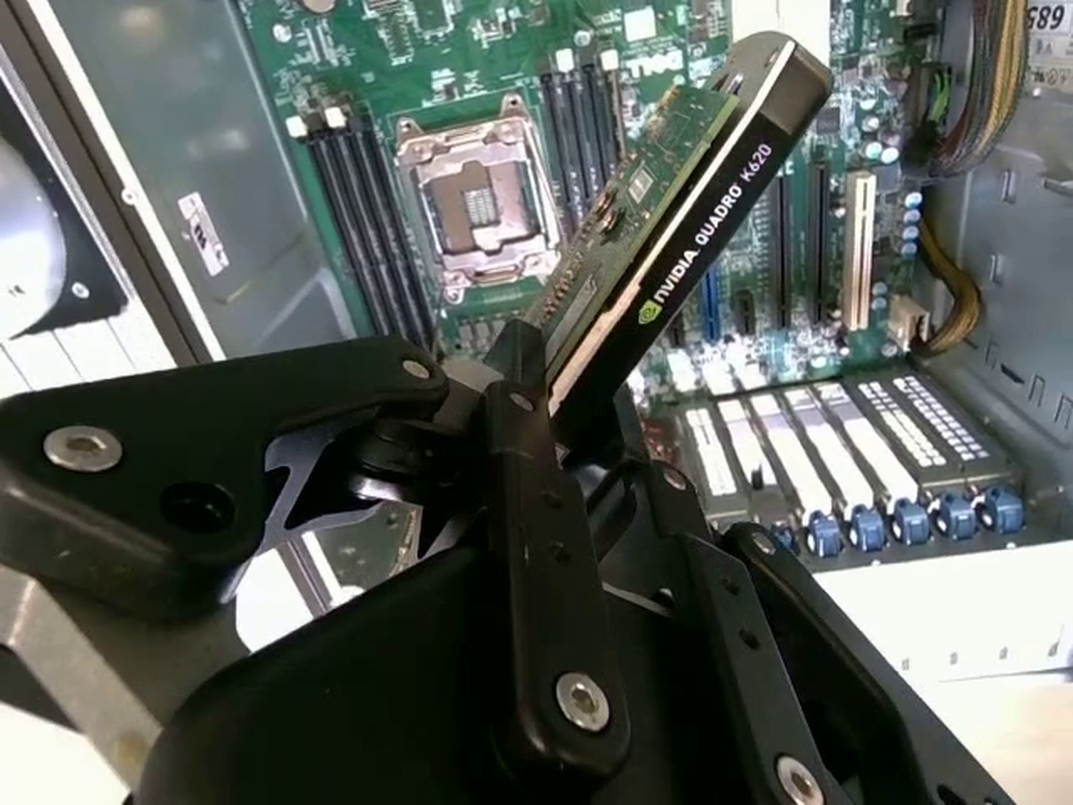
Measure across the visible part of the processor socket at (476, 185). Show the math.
Actual size ~ 8.4 cm
Endpoints: (462, 126), (499, 282)
Size in the image = sqrt((499 - 462)**2 + (282 - 126)**2) = 160 px
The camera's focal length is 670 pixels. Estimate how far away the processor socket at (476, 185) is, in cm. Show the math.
Distance from the camera = focal length * actual size / size in the image = 670 * 8.4 / 160 = 35.2 cm
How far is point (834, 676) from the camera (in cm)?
9.0
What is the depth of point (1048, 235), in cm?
27.1
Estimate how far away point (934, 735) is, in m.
0.081
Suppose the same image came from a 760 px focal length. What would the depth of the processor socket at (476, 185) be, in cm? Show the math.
Distance from the camera = focal length * actual size / size in the image = 760 * 8.4 / 160 = 39.9 cm
